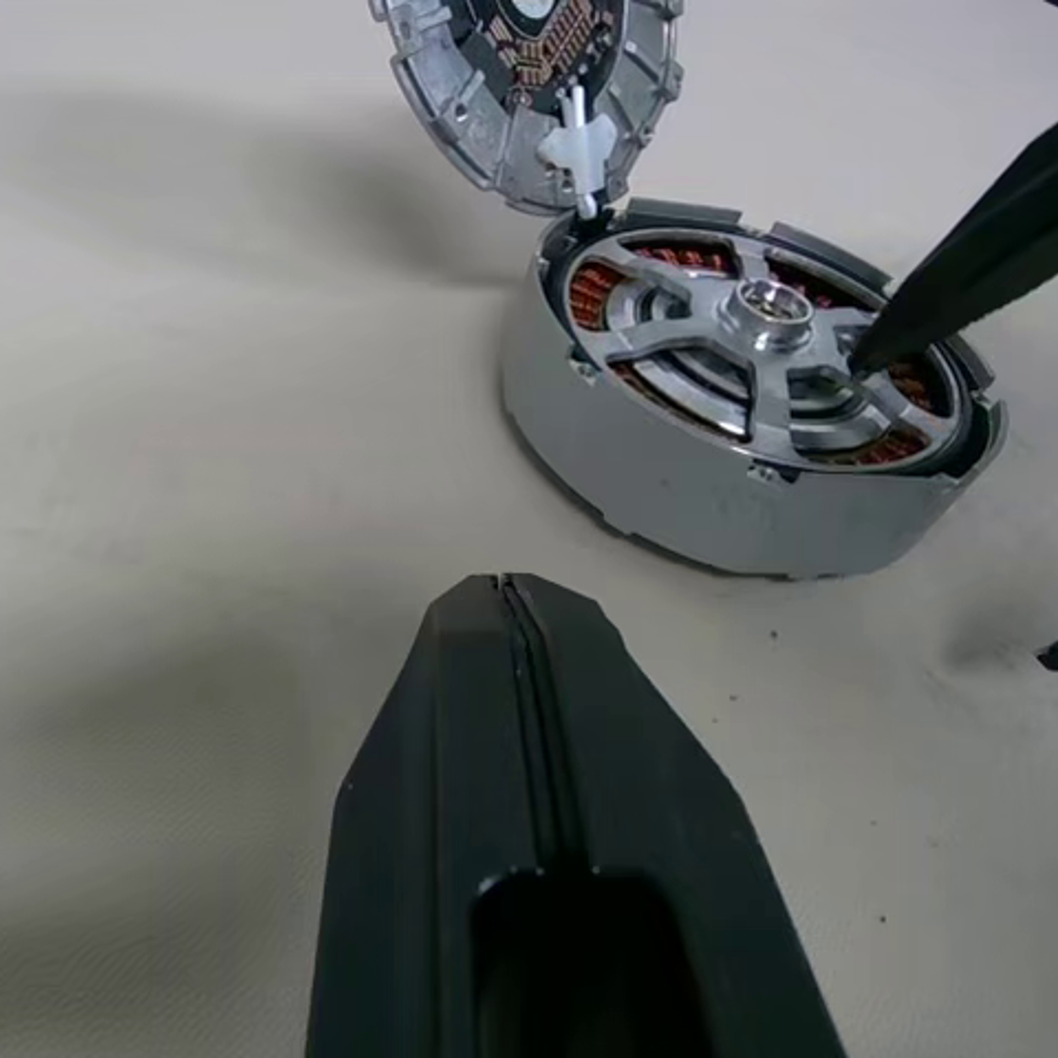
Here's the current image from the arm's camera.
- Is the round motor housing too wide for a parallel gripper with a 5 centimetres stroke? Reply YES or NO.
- YES
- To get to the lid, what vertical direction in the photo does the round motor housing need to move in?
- up
